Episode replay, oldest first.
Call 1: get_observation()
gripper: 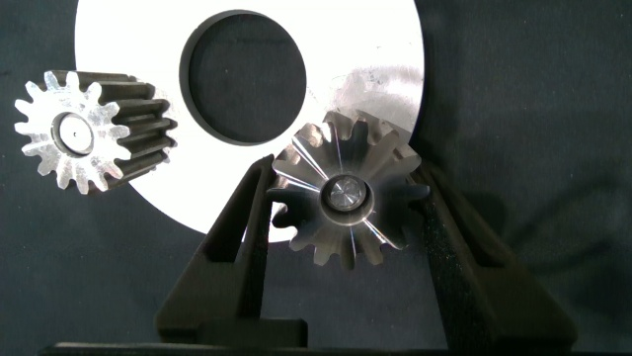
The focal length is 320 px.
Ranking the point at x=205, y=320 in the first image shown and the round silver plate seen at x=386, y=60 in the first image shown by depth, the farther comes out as the round silver plate seen at x=386, y=60 in the first image shown.
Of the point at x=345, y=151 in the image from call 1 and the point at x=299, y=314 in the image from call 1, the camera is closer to the point at x=345, y=151 in the image from call 1.
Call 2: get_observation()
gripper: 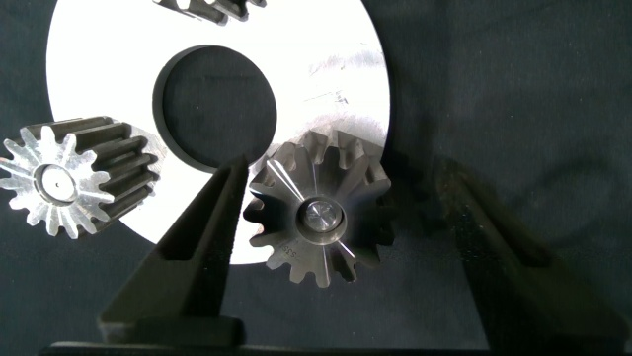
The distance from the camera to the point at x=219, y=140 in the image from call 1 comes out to 13.1 centimeters.
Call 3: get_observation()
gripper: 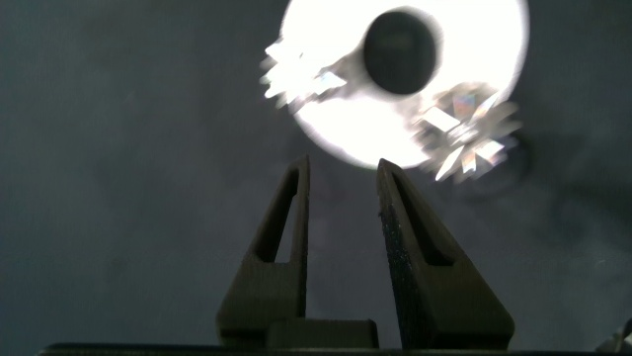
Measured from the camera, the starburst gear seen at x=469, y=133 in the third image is 20.7 centimeters away.
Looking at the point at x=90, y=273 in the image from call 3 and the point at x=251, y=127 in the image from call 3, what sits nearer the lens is the point at x=251, y=127 in the image from call 3.
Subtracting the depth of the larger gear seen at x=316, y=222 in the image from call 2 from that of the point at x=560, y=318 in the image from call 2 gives -4.6 centimeters.
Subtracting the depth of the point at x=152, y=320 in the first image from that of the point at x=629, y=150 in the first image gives -4.3 centimeters.
